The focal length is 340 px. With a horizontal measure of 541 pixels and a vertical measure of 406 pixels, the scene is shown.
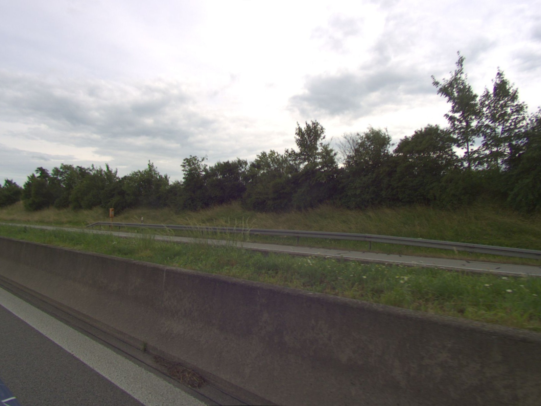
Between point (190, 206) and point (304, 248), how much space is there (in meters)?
18.2

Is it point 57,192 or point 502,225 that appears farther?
point 57,192

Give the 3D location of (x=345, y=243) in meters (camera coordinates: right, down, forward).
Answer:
(4.31, 2.30, 19.88)

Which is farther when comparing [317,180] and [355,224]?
[317,180]

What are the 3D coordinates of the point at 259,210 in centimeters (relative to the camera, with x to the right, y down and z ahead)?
(-89, 58, 2776)

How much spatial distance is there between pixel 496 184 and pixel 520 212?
13.6 feet

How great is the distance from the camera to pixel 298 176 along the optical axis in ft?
84.1

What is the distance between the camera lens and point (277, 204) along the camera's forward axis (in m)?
26.0

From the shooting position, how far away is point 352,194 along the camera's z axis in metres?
22.8

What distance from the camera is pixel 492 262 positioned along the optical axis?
12706 millimetres

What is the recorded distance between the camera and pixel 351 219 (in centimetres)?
2212

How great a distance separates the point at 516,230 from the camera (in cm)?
1646

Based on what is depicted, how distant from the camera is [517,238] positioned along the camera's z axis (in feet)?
53.0

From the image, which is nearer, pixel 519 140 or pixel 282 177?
pixel 519 140

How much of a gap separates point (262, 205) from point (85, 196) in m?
35.5

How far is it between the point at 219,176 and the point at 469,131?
2057 centimetres

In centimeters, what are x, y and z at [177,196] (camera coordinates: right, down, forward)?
(-1014, -70, 3611)

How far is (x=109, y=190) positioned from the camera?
43.5 m

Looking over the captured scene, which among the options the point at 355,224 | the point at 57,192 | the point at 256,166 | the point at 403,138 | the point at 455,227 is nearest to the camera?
the point at 455,227

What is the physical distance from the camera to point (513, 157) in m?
18.5

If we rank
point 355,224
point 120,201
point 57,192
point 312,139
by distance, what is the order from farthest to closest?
1. point 57,192
2. point 120,201
3. point 312,139
4. point 355,224

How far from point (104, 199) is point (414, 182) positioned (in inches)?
1522

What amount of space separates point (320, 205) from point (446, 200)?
867 cm
